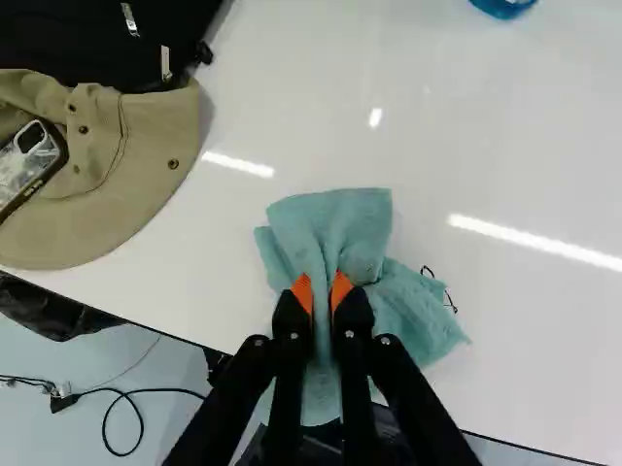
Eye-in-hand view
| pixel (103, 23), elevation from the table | 62 millimeters. |
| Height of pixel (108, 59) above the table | 47 millimeters. |
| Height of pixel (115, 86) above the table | 37 millimeters. |
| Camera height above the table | 225 millimeters. |
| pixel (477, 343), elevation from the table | 0 millimeters. |
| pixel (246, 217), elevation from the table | 0 millimeters. |
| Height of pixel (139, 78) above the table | 36 millimeters. |
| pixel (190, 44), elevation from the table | 25 millimeters. |
